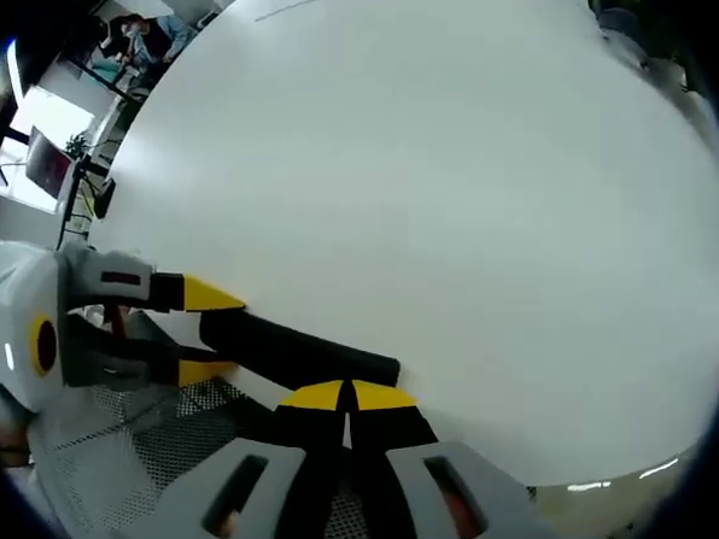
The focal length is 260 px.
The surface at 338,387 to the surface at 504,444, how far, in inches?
4.4 in.
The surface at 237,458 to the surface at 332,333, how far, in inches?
4.1 in.
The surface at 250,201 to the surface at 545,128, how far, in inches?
9.3 in.
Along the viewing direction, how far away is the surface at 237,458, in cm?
4.7 cm.
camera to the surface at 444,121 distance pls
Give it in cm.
14.8 cm.
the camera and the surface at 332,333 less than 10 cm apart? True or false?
False.
